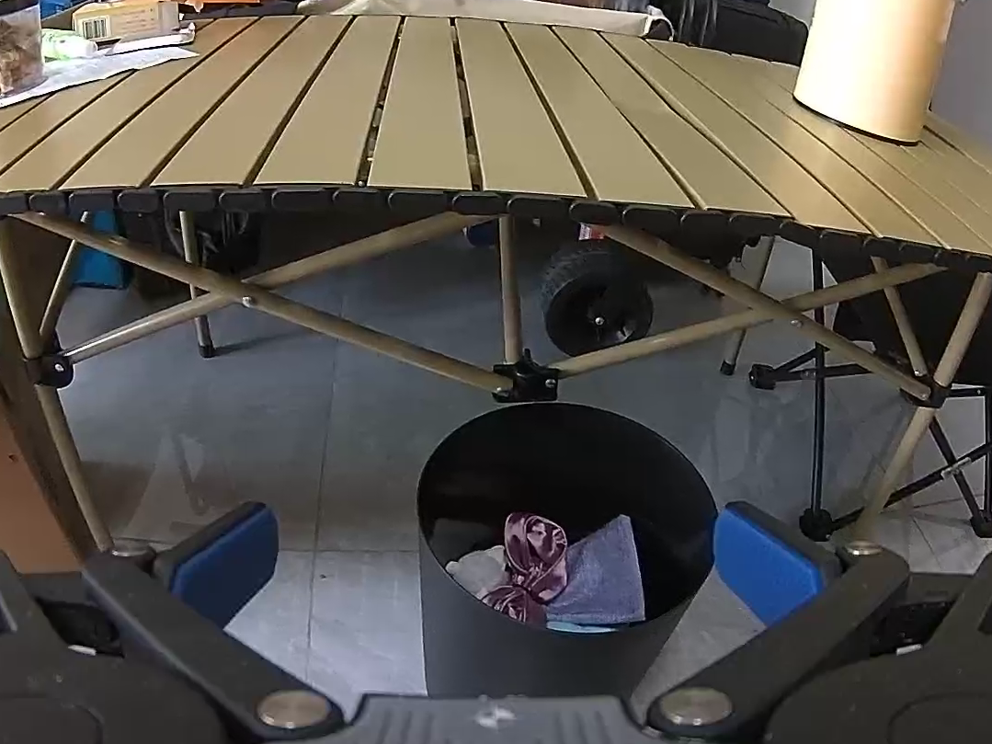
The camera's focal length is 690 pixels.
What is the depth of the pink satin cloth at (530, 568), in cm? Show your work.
Real size ≈ 5.7 cm
Opposite edges: (506, 561), (566, 580)
Size in pixels = √((566 - 506)² + (580 - 561)²) = 63 px
Distance from the camera = focal length · real size / size in pixels = 690 · 5.7 / 63 = 62.4 cm
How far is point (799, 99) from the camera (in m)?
0.624
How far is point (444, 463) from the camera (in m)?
0.518
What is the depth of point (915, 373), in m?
0.587
